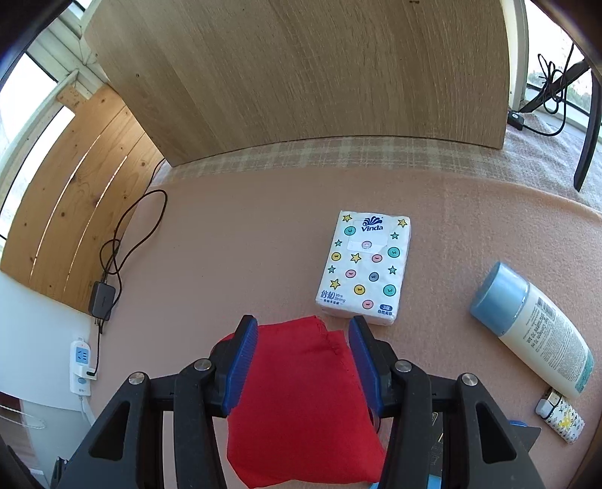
Q: Which is the closer of the two, the spot at 182,353 or the spot at 218,174? Tell me briefly.
A: Closer: the spot at 182,353
Q: Does the spot at 459,168 or the spot at 307,319 sit farther from the camera? Answer in a sentence.
A: That's the spot at 459,168.
Q: nearer the camera? the spot at 358,239 or the spot at 195,136
Answer in a sentence.
A: It looks like the spot at 358,239 is nearer.
Q: Depth estimate for the spot at 285,100, please. Answer in a sentence.
A: It's roughly 22.1 cm from the lens.
